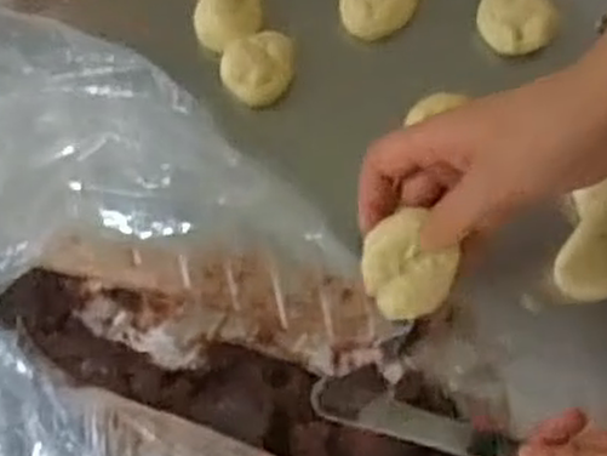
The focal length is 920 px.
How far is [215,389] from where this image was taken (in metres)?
0.585

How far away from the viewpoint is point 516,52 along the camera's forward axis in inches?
25.71

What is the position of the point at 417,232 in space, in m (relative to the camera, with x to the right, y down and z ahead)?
(0.060, 0.001, 0.481)

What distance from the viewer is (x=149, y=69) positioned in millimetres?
635

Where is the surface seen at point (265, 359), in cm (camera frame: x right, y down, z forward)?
(-2.4, 8.5, 61.9)

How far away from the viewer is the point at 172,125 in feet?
2.040

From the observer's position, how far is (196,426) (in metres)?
0.546

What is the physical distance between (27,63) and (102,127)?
64mm

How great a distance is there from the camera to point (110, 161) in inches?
24.26

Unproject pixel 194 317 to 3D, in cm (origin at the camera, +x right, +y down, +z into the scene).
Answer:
(-7.2, 5.7, 62.4)

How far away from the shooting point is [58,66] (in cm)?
61.1

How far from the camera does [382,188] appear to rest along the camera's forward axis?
0.495m

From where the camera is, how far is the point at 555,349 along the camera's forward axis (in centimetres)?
76.1
